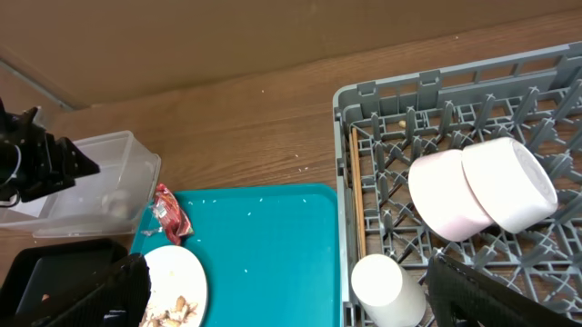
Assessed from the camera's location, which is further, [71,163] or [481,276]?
[71,163]

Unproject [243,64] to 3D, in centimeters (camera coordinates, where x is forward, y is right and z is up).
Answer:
(71.9, -11.0, 23.7)

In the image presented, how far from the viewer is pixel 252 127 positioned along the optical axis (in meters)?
0.650

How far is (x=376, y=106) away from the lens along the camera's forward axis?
1.651 ft

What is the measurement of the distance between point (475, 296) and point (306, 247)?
16.49 inches

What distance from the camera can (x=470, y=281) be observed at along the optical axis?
0.074 metres

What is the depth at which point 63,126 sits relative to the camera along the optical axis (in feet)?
2.999

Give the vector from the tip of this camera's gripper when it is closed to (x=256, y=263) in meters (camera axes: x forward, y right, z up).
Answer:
(0.395, -0.052, -0.135)

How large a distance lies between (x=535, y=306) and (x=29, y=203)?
0.897 m

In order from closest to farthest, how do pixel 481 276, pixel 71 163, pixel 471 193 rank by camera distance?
pixel 481 276 → pixel 471 193 → pixel 71 163

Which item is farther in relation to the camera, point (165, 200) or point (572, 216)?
point (165, 200)

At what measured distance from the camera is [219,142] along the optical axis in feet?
2.167

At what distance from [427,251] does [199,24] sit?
613mm

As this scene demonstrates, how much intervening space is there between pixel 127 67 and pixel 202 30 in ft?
0.866

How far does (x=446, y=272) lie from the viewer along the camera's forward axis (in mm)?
84

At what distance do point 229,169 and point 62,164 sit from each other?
0.281m

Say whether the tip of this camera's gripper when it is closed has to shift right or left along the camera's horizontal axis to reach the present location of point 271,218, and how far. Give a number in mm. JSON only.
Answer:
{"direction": "left", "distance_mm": 30}

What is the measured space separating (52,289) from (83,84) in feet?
1.816

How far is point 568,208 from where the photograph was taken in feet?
1.125

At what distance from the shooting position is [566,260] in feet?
1.162

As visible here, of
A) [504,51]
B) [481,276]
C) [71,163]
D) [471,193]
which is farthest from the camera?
[504,51]

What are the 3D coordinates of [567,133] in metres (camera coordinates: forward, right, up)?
(0.429, 0.411, 0.041)

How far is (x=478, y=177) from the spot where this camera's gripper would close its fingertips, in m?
0.327

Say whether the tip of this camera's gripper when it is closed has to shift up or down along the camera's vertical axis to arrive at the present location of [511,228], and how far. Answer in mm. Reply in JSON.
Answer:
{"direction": "down", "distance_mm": 41}

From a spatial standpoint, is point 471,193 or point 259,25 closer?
point 471,193

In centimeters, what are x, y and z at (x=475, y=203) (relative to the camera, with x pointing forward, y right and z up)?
(33.4, 21.3, -4.7)

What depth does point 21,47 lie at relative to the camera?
0.742m
